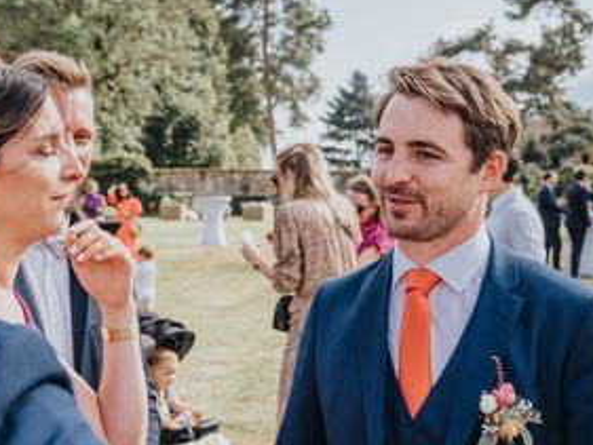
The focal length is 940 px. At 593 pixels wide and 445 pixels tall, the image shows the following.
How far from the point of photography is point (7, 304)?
2.61 m

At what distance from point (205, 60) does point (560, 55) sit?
886 inches

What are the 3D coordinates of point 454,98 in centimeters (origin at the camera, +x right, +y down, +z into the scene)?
(50, -39, 295)

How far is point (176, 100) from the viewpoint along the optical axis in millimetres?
55355

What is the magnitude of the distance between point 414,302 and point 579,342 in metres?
0.48

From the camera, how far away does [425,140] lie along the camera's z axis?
2.94 m

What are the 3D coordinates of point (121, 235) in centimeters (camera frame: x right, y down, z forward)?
(-190, 14, 1042)

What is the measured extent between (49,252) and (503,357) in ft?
5.33

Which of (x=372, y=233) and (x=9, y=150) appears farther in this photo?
(x=372, y=233)

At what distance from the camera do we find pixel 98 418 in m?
2.86

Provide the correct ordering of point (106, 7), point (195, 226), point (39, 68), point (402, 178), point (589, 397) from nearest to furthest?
point (589, 397) → point (402, 178) → point (39, 68) → point (195, 226) → point (106, 7)

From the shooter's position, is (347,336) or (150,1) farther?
(150,1)

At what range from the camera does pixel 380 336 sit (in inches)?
103

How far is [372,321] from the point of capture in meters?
2.64

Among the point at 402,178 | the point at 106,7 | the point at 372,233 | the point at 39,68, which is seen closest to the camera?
the point at 402,178

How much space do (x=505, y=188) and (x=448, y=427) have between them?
19.5ft

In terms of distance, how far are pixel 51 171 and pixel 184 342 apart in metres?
4.50

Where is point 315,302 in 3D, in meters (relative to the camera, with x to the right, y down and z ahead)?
(0.06, 0.24, 2.84)

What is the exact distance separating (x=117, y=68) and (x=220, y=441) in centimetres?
4763

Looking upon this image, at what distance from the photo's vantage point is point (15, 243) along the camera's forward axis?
2.65 metres

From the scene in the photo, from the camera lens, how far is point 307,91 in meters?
65.7

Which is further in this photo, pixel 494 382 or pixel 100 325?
pixel 100 325

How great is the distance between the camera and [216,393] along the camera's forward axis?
1112 cm
